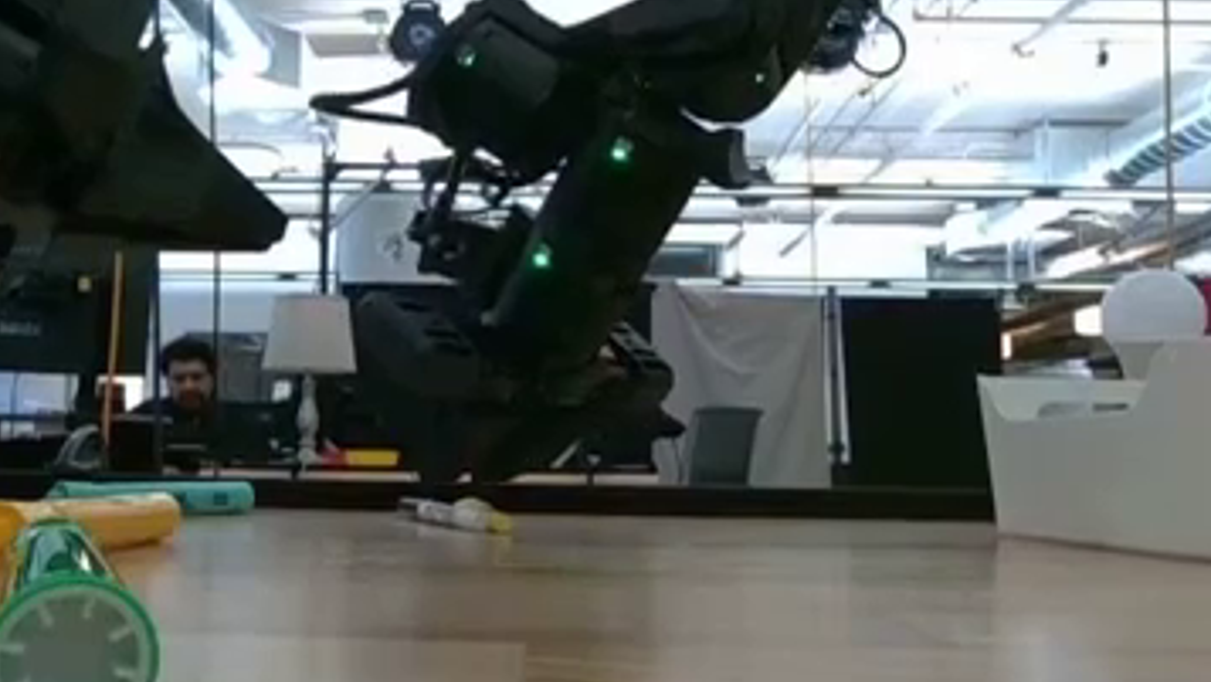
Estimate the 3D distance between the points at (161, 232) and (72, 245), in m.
0.031
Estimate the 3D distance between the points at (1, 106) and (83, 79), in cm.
6.7
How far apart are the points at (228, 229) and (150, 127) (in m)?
0.043
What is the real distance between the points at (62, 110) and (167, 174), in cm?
6.6
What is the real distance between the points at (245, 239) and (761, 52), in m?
0.223
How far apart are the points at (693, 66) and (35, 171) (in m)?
0.259
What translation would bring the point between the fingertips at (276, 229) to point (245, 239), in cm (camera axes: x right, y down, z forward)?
-1.1, 0.4, -0.3
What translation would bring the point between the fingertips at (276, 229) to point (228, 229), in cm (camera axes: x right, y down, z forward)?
-1.2, 0.2, -1.9
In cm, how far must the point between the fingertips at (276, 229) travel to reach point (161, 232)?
4.1
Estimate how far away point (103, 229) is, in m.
0.383
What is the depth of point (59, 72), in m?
0.291
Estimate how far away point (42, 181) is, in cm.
38.1
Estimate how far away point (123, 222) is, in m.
0.388
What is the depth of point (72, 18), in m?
0.287
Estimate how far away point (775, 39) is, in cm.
46.1
